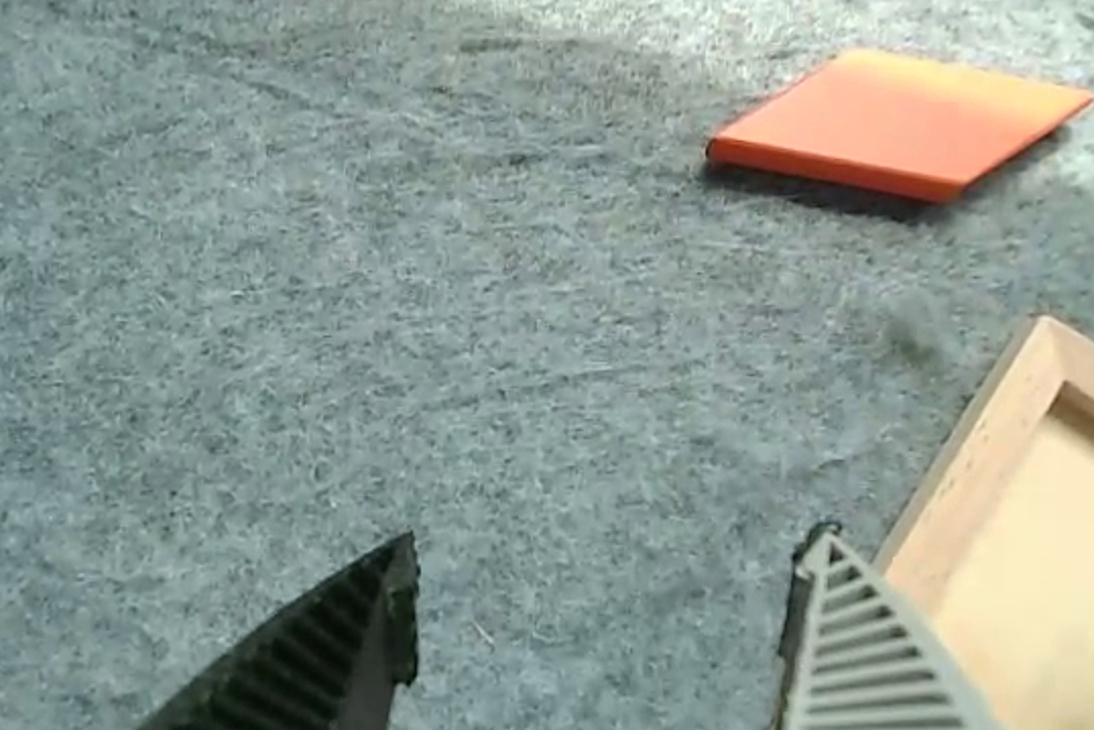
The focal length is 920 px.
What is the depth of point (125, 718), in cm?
17.0
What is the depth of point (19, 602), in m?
0.174
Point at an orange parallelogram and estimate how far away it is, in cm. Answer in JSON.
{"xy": [899, 120], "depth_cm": 17.7}
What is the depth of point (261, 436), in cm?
17.8
